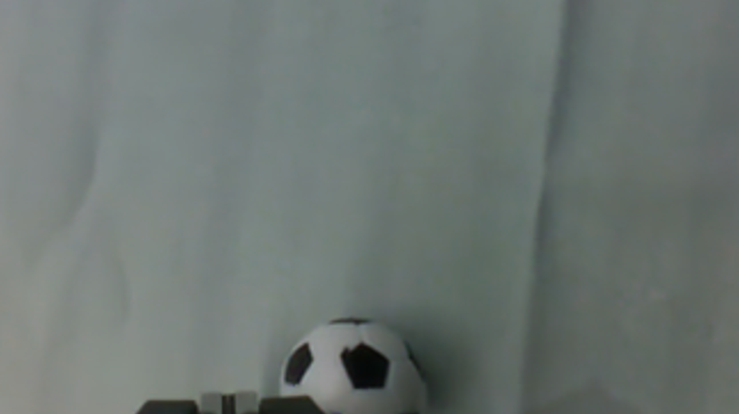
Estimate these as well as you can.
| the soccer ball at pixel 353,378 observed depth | 24 centimeters |
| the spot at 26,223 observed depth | 27 centimeters |
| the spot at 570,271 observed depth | 27 centimeters |
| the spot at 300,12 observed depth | 26 centimeters |
